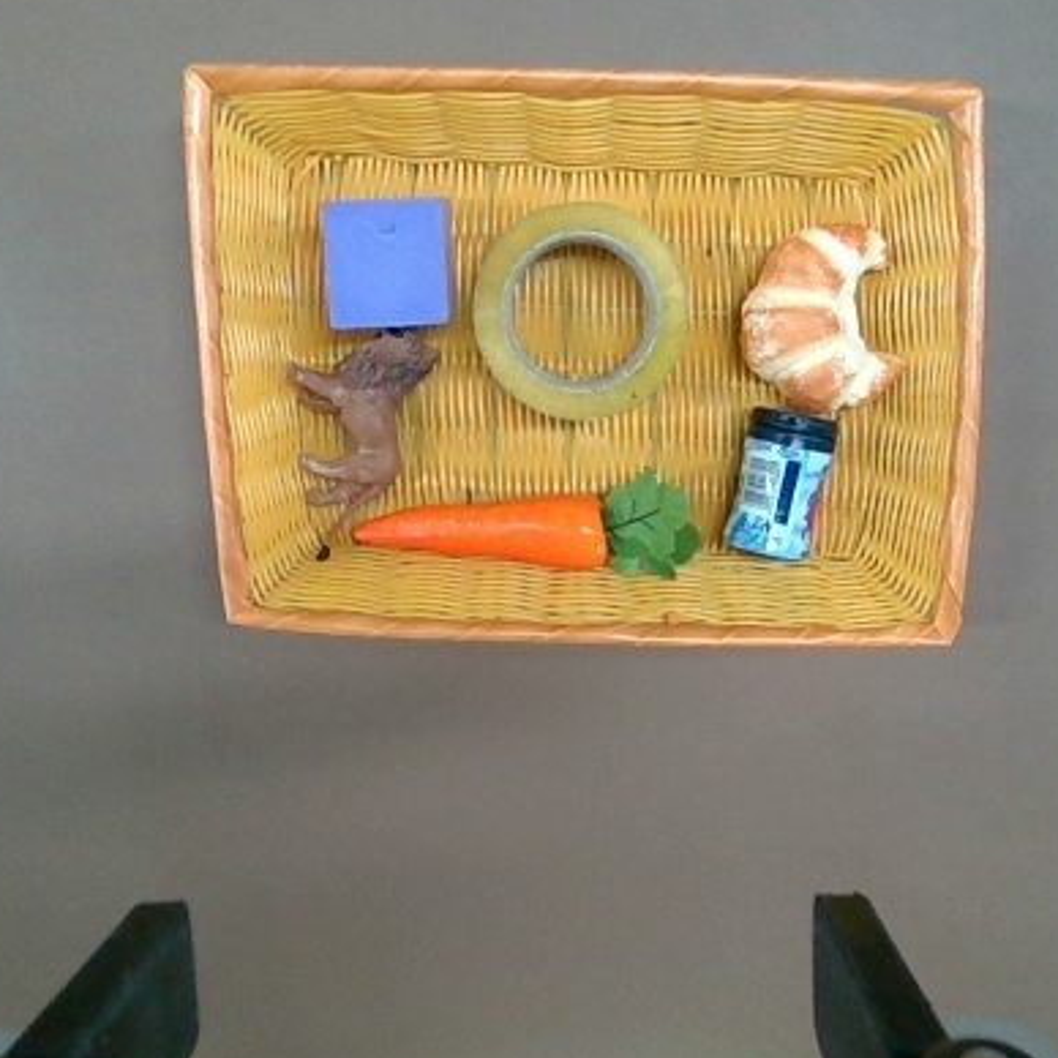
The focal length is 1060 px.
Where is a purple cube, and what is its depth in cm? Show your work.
Location: (391, 279)
Edge pixels: (385, 201), (390, 326)
Span in pixels = √((390 − 385)² + (326 − 201)²) = 125 px
Physical span ≈ 6.0 cm
Depth = focal length × physical span / span in pixels = 1060 × 6.0 / 125 = 50.9 cm
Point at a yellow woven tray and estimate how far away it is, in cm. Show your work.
Location: (723, 159)
Edge pixels: (200, 348), (980, 364)
Span in pixels = √((980 − 200)² + (364 − 348)²) = 780 px
Physical span ≈ 39.0 cm
Depth = focal length × physical span / span in pixels = 1060 × 39.0 / 780 = 53.0 cm
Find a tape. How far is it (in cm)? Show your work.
Location: (620, 233)
Edge pixels: (580, 203), (580, 418)
Span in pixels = 418 − 203 = 215 px
Physical span ≈ 11.0 cm
Depth = focal length × physical span / span in pixels = 1060 × 11.0 / 215 = 54.2 cm
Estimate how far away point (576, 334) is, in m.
0.589
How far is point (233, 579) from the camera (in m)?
0.542
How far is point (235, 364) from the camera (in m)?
0.538
